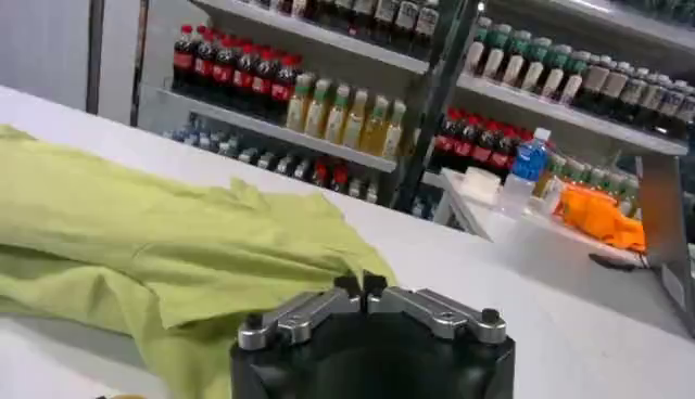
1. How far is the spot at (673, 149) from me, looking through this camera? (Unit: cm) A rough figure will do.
130
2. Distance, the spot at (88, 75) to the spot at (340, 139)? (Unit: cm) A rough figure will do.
151
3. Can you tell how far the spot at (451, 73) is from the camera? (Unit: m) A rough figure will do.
1.10
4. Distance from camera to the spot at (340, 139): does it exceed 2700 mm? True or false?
False.
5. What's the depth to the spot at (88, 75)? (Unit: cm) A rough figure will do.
186
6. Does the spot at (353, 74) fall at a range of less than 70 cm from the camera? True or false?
False.
